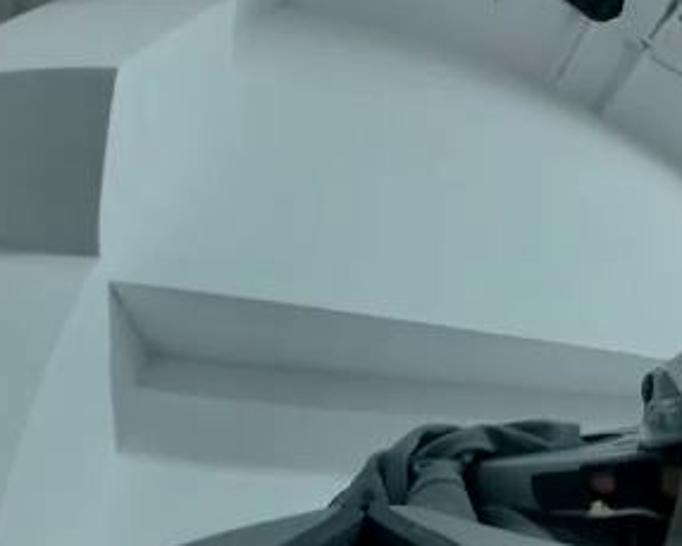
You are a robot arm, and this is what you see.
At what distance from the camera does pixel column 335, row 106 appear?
759 mm
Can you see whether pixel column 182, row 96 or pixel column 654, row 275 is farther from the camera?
pixel column 654, row 275
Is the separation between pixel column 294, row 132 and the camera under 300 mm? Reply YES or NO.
NO
